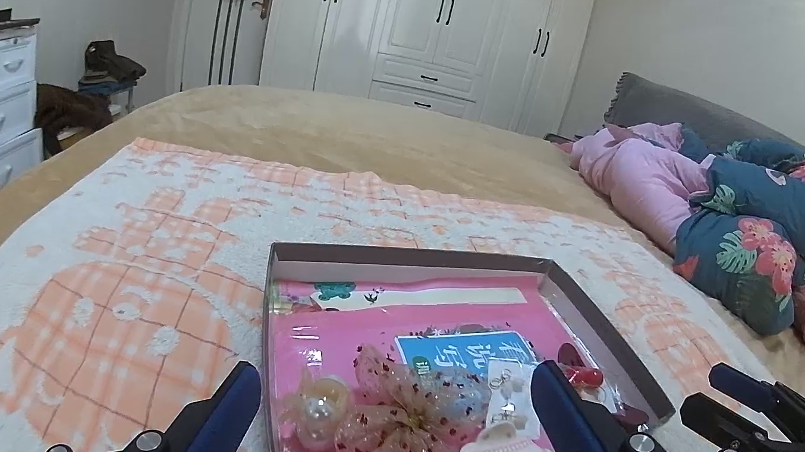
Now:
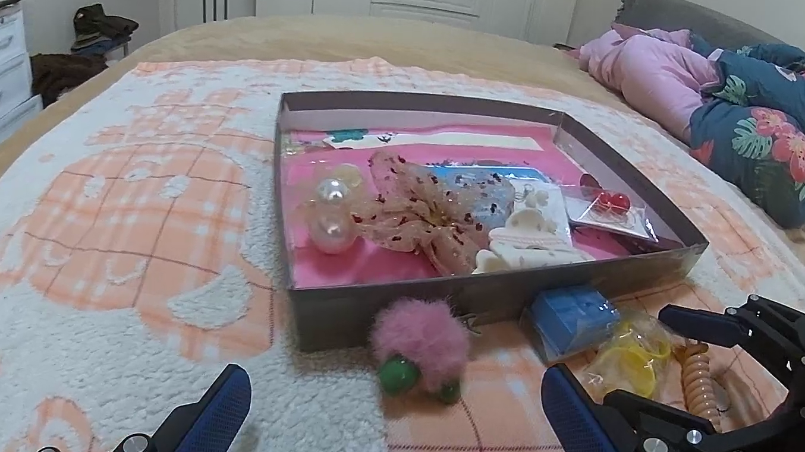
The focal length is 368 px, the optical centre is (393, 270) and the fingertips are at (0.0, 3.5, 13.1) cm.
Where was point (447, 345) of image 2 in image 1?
out of view
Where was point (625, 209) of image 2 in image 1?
[597, 385]
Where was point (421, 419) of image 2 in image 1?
out of view
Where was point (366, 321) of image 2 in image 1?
out of view
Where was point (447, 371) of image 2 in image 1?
out of view
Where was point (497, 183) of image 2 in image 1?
[474, 383]
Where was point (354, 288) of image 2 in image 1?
out of view
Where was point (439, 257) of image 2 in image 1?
out of view
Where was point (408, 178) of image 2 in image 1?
[390, 384]
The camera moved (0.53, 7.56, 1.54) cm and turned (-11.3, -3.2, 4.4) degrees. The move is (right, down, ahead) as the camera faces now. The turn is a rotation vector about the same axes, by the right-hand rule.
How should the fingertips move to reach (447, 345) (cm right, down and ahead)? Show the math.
Match in image 1: out of view, so can't triangulate
Depth by eye ≈ 13.0 cm
Right of the camera = (x - centre x) · depth / focal length = (447 - 393) · 13.0 / 368 = 1.9 cm
Down from the camera = (y - centre y) · depth / focal length = (345 - 270) · 13.0 / 368 = 2.6 cm
From the fingertips = (right, down, depth) - fingertips = (1.9, 2.6, 13.0) - (0.0, 3.5, 13.1) = (1.9, -0.9, -0.1) cm
If I closed now, would that point be between the fingertips? yes
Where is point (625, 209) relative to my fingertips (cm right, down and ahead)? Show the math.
Match in image 1: (597, 385)
Lens distortion: too large to triangulate
Depth by eye ≈ 23.7 cm
Right of the camera ≈ 17.7 cm
Down from the camera ≈ -4.7 cm
From the fingertips = (right, down, depth) - fingertips = (17.7, -4.7, 23.7) - (0.0, 3.5, 13.1) = (17.7, -8.2, 10.6) cm
If I closed now, would that point be between the fingertips? no
